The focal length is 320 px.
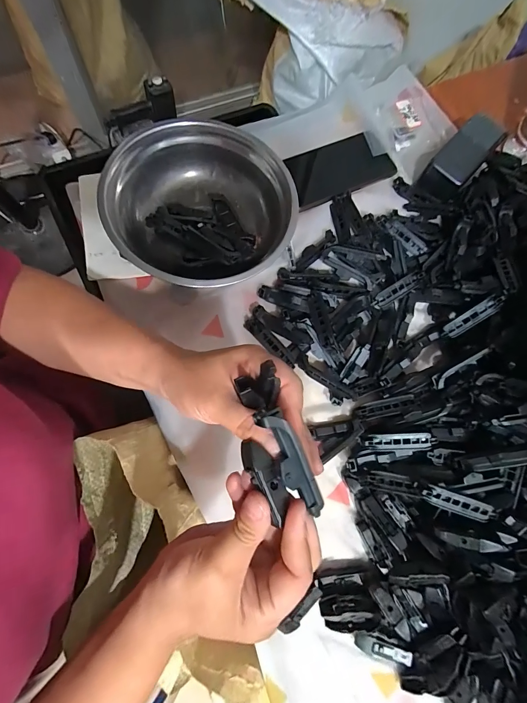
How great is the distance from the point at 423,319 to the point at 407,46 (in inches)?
36.22

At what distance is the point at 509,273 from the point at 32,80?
4.509 ft

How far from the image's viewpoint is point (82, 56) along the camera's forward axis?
34.83 inches

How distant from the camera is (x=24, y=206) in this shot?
923mm

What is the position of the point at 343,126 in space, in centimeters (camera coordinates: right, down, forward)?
(11.3, -31.9, 45.8)

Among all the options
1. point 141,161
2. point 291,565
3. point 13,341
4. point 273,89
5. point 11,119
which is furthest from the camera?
point 11,119

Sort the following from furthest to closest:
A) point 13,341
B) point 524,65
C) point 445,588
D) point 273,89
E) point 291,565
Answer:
point 273,89, point 524,65, point 445,588, point 13,341, point 291,565

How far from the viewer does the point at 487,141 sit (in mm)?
438

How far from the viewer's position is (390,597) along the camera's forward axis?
0.306 meters

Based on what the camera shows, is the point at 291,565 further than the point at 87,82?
No

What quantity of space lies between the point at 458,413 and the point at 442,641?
214 mm

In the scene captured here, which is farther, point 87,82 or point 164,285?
point 87,82

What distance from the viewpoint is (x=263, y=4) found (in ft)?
2.549

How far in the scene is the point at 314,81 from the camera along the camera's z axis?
0.884 meters

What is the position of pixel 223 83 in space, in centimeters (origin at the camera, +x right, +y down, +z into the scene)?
(-17.0, -115.3, 139.4)

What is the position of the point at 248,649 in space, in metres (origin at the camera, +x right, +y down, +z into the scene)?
(-0.014, 0.285, 0.309)

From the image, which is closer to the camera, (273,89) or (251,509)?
(251,509)

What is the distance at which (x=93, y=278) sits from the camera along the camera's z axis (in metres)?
0.371

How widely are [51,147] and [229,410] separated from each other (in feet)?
3.865

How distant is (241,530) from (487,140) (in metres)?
0.559

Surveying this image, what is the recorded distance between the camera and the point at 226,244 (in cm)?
36.6

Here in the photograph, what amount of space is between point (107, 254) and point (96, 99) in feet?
3.180

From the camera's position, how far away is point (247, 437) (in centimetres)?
19.9
